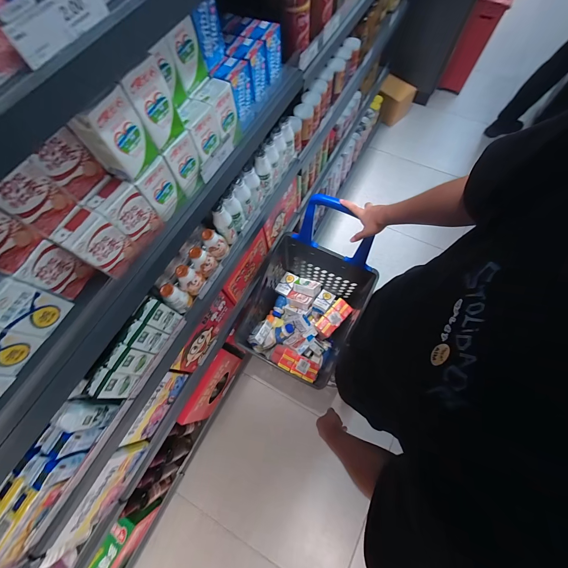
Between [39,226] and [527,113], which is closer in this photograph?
[39,226]

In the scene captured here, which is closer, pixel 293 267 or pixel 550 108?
pixel 293 267

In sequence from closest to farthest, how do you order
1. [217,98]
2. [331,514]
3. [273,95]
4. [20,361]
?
[20,361]
[217,98]
[273,95]
[331,514]

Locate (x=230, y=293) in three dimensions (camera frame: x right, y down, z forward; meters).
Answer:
(-0.183, 0.034, 0.912)

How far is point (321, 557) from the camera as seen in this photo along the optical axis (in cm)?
113.0

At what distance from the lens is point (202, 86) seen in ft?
1.572

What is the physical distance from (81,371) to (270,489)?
46.05 inches

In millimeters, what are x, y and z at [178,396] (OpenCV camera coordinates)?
(-362, 384, 915)

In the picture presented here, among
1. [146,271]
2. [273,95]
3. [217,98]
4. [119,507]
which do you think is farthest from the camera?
[119,507]

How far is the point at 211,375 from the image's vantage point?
3.377 ft

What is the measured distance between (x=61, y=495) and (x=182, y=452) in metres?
0.583

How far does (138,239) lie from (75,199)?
10.0 cm

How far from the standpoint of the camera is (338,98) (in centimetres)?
102.4

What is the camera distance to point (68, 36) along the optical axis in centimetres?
25.4

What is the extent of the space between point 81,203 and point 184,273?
27.9 cm

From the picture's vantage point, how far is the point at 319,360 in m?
1.130

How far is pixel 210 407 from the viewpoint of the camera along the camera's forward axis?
3.706ft

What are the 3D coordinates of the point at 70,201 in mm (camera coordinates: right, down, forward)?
(-310, -119, 388)

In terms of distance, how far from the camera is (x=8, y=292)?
0.360 m

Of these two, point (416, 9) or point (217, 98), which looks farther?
point (416, 9)

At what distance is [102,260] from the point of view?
419 mm

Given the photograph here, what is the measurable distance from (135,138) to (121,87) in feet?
0.198

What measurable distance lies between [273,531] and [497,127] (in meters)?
2.672
